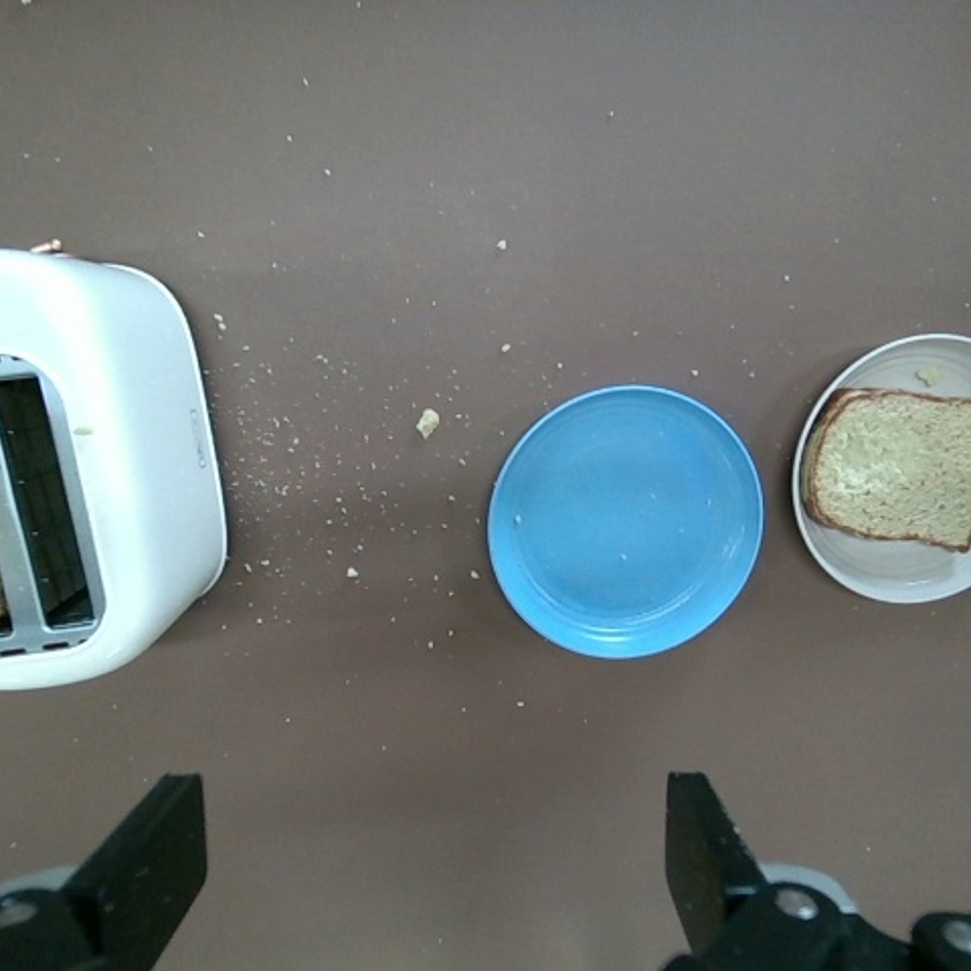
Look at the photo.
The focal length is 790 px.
[request] One statement says the toaster is right of the image centre; another says it is left. Which should be accepted, the second or the first?
[1] the first
[2] the second
[reply] 2
[request] Splitting the photo down the middle, which half would be wrong to throw away if the toaster is needed, left or right?
[1] right
[2] left
[reply] 2
